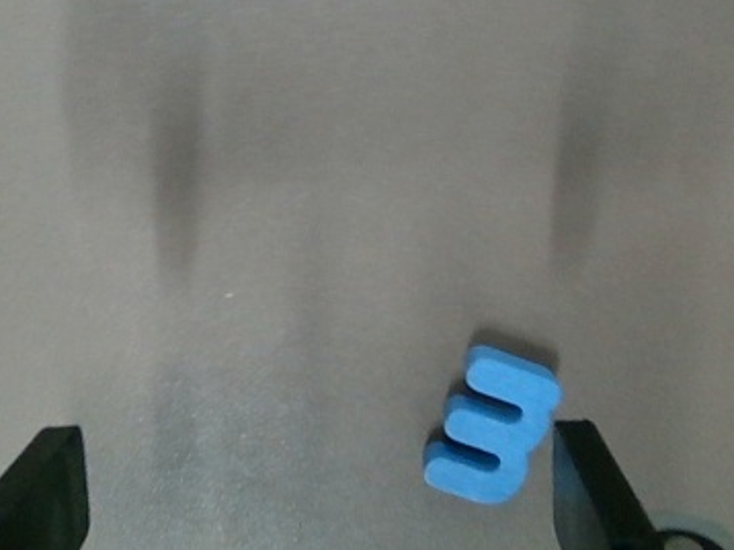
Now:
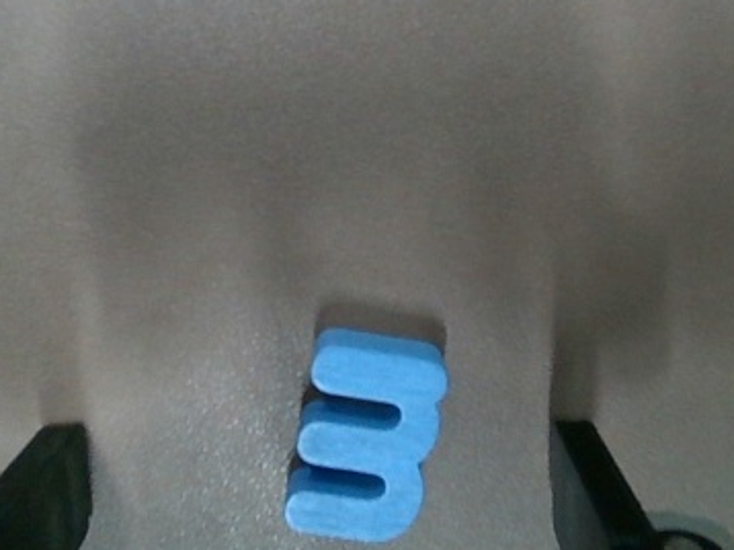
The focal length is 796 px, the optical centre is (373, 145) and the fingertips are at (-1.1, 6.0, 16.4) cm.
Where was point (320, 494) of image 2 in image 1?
[453, 462]
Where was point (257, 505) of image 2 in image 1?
[405, 462]
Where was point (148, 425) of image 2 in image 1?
[331, 392]
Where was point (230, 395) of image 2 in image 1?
[399, 379]
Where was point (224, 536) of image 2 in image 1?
[373, 481]
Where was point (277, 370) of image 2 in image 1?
[435, 368]
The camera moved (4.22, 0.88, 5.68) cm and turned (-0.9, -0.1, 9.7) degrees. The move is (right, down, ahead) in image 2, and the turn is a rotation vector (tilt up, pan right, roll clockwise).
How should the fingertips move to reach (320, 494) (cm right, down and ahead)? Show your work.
In image 1: (453, 462)
Lens distortion: small
Without the rotation = (453, 462) rotated by (0.9, 0.1, -9.7) degrees = (505, 430)
Disparity in x = 505 - 320 = 185 px
Pixels from centre = 505 - 373 = 132 px
Depth = (focal length × move right - pixels from centre × move ahead) / disparity = (796 × 4.22 - 132 × 5.68) / 185 = (3359.12 - 749.76) / 185 = 2609.36 / 185 = 14.1 cm
Right of the camera = (x - centre x) × depth / focal length = (320 - 373) × 14.1 / 796 = -0.9 cm
Down from the camera = (y - centre y) × depth / focal length = (494 - 145) × 14.1 / 796 = 6.2 cm
Offset = (right, down, depth) - fingertips = (-0.9, 6.2, 14.1) - (-1.1, 6.0, 16.4) = (0.2, 0.2, -2.3) cm
Between the fingers? yes
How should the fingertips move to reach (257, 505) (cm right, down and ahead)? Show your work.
In image 1: (405, 462)
Lens distortion: small
Without the rotation = (405, 462) rotated by (0.9, 0.1, -9.7) degrees = (458, 438)
Disparity in x = 458 - 257 = 201 px
Pixels from centre = 458 - 373 = 85 px
Depth = (focal length × move right - pixels from centre × move ahead) / disparity = (796 × 4.22 - 85 × 5.68) / 201 = (3359.12 - 482.8) / 201 = 2876.32 / 201 = 14.3 cm
Right of the camera = (x - centre x) × depth / focal length = (257 - 373) × 14.3 / 796 = -2.1 cm
Down from the camera = (y - centre y) × depth / focal length = (505 - 145) × 14.3 / 796 = 6.5 cm
Offset = (right, down, depth) - fingertips = (-2.1, 6.5, 14.3) - (-1.1, 6.0, 16.4) = (-1.0, 0.5, -2.1) cm
Between the fingers? yes
